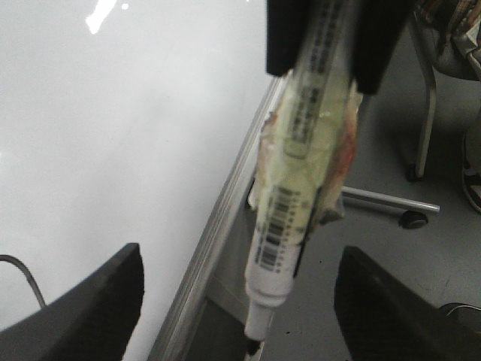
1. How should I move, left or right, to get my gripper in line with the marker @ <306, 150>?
Looks like right.
